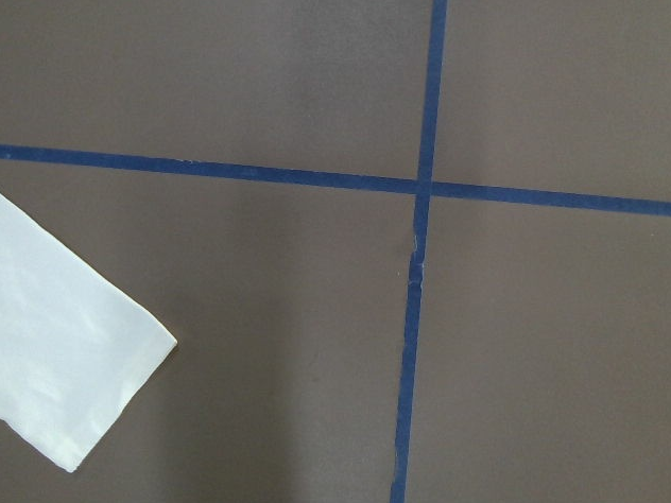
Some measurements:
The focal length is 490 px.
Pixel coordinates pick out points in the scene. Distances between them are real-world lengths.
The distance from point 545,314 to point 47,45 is 15.5 inches.
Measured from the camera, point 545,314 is 13.4 inches away.
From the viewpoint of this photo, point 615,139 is 13.5 inches away.
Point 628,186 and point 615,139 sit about 1.3 inches from each other.
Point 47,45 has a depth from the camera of 13.4 inches.
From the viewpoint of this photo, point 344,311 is 13.3 inches away.
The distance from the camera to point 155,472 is 13.2 inches.
